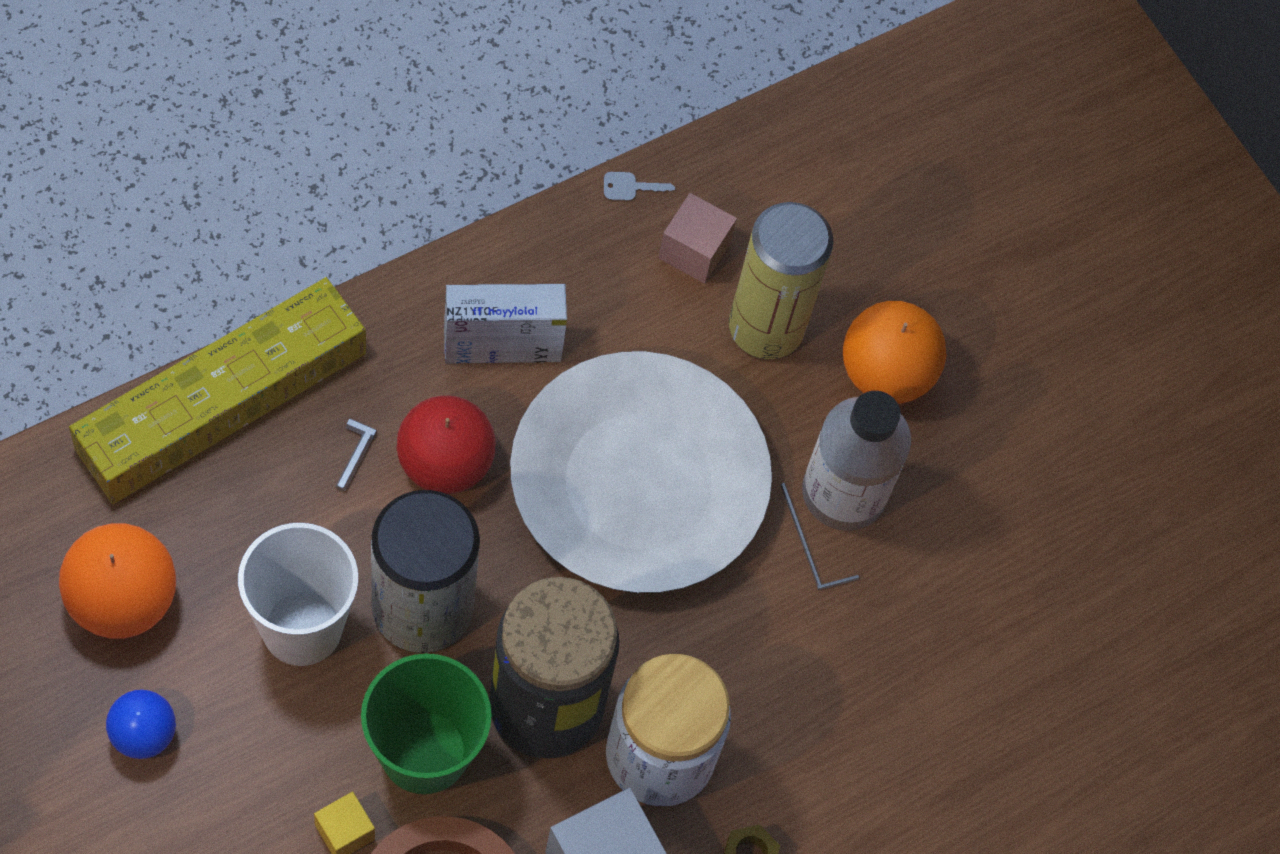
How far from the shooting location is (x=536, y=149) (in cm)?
264.7

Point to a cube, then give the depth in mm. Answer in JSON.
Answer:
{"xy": [344, 825], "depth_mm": 1649}

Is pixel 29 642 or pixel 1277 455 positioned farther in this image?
pixel 1277 455

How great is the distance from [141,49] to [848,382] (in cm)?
109.1

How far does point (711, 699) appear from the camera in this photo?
1.621 m

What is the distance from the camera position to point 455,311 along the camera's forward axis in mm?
1756

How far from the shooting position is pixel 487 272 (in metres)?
1.845

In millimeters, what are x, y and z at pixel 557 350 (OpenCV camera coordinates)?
(-55, -51, 1804)

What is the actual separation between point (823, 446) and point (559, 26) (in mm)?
1093

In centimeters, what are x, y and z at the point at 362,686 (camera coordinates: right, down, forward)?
(-17.7, 16.6, 171.5)

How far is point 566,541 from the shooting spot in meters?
1.753

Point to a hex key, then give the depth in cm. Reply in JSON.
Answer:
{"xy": [806, 548], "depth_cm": 177.9}

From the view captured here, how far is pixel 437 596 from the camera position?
1.632m

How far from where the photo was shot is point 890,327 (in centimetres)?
178.4

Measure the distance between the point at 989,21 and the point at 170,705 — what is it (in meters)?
0.780

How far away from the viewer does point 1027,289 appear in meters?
1.877

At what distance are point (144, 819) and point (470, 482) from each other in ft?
0.975

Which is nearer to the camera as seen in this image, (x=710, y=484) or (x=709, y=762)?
(x=709, y=762)
